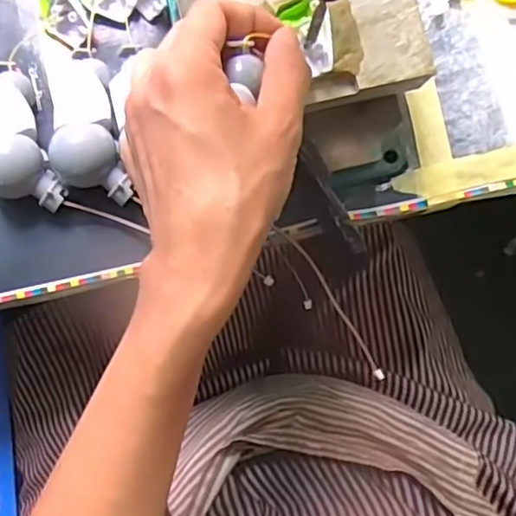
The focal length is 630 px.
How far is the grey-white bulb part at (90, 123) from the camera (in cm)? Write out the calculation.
Endpoints: (90, 58), (120, 205)
True size ≈ 8.5 cm
Size in pixels = √((120 − 90)² + (205 − 58)²) = 150 px
Distance = focal length × true size ÷ size in pixels = 630 × 8.5 ÷ 150 = 35.7 cm
